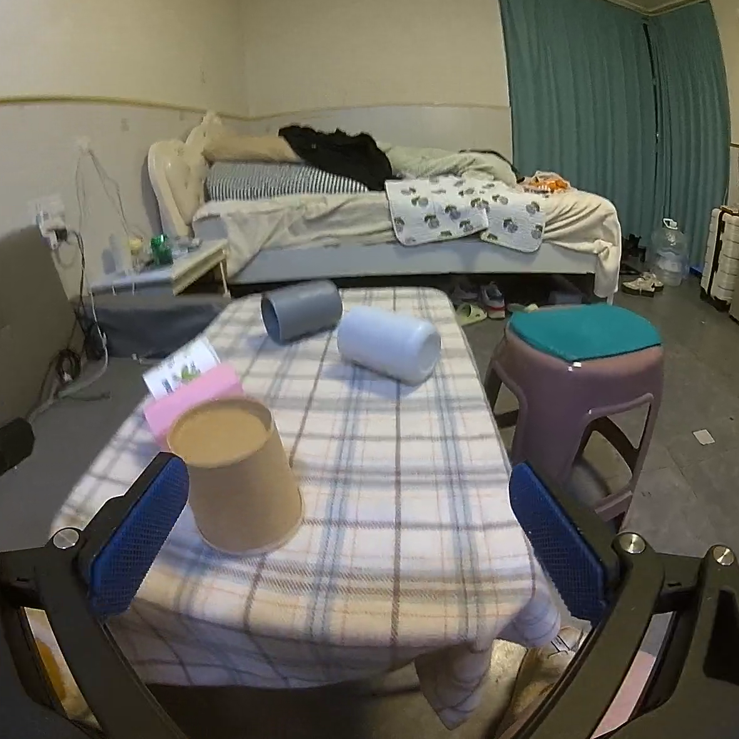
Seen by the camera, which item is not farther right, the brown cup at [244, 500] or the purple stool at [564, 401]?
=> the brown cup
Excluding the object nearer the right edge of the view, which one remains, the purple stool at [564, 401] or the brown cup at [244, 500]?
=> the brown cup
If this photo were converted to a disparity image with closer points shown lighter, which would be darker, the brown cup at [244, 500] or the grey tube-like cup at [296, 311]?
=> the grey tube-like cup
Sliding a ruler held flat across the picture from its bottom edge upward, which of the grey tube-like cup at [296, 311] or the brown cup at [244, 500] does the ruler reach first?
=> the brown cup
